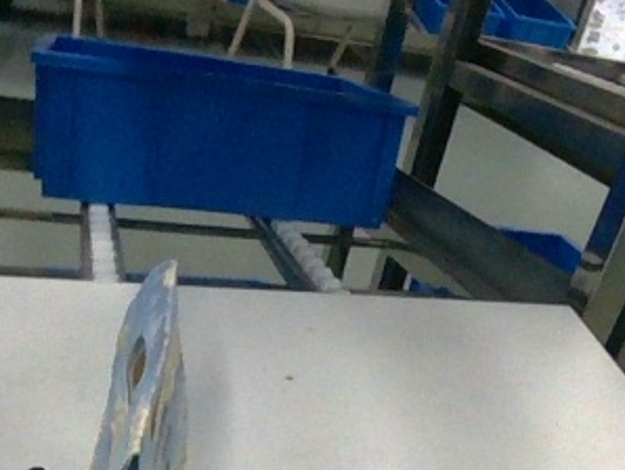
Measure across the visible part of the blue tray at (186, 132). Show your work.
Real size ≈ 44.3 cm
Edge pixels: (37, 113), (392, 159)
Size in the image = sqrt((392 - 37)^2 + (159 - 113)^2) = 358 px
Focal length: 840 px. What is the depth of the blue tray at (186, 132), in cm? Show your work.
Distance from the camera = focal length * real size / size in the image = 840 * 44.3 / 358 = 103.9 cm
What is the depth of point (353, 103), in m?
1.054
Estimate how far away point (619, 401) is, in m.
0.649
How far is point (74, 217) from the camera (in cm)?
111.2
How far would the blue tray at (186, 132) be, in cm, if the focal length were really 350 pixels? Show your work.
Distance from the camera = focal length * real size / size in the image = 350 * 44.3 / 358 = 43.3 cm
